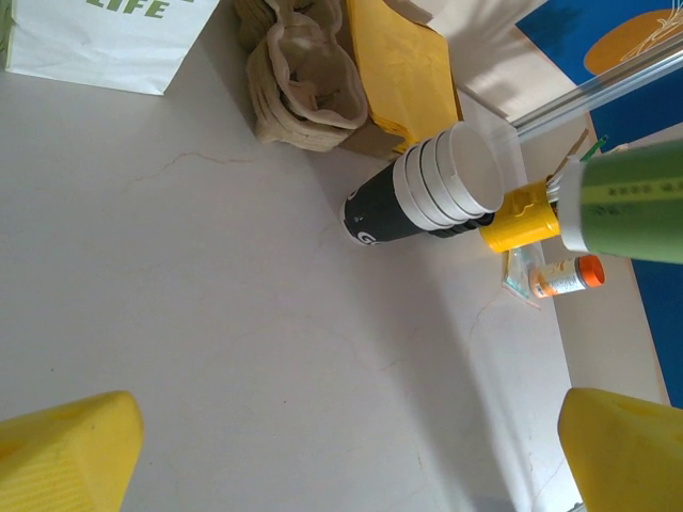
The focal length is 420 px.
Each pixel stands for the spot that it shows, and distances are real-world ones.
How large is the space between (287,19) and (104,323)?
31.0 centimetres

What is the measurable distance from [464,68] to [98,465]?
823 millimetres

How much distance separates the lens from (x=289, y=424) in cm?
36.4

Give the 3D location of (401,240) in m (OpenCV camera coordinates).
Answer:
(0.076, -0.019, 0.534)

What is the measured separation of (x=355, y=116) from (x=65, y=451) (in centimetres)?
38.3

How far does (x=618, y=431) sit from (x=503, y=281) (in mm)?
638

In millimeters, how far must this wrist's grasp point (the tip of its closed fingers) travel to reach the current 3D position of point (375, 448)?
362

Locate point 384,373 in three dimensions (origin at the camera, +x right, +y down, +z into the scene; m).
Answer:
(0.046, 0.128, 0.453)

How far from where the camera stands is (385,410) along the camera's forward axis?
1.446 ft

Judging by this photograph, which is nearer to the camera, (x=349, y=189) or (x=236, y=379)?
(x=236, y=379)

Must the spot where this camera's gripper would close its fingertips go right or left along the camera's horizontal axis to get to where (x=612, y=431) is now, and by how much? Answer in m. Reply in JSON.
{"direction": "right", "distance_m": 0.048}

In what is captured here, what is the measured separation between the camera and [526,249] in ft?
2.48

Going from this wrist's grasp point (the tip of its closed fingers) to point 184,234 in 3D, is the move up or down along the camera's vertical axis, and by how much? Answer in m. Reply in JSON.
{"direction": "up", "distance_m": 0.053}

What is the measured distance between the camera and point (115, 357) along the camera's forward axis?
0.954 feet

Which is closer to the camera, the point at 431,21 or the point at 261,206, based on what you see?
the point at 261,206

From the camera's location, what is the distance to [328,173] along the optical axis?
18.84 inches

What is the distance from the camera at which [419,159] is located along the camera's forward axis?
0.38m

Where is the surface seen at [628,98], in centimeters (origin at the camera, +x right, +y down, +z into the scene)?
(54.5, -29.9, 79.2)

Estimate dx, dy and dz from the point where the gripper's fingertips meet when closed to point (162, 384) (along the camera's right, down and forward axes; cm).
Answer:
(-13.3, 6.0, 21.2)

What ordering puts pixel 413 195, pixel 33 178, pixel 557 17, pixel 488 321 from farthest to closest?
pixel 557 17, pixel 488 321, pixel 413 195, pixel 33 178

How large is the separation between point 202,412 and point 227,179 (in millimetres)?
203

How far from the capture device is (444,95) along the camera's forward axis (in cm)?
59.9

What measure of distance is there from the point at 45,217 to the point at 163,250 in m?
0.08

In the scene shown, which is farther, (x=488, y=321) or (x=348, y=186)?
(x=488, y=321)

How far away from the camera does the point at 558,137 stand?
0.88 m

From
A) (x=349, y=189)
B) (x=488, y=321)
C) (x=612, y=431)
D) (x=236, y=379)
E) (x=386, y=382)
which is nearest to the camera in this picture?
(x=612, y=431)

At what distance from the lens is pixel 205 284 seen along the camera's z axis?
1.142 ft
